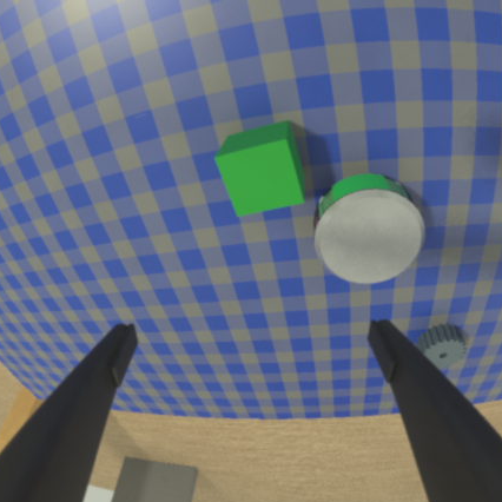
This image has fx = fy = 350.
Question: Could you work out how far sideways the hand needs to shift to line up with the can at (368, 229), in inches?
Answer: 3.3 in to the right

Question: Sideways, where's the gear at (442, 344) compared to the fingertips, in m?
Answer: 0.201 m to the right

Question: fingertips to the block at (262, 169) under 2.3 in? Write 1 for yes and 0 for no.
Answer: 0

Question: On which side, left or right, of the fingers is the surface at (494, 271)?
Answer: right

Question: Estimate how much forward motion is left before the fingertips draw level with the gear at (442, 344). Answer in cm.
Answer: roughly 15.5 cm

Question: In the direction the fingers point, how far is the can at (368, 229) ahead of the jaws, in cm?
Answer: roughly 12.4 cm

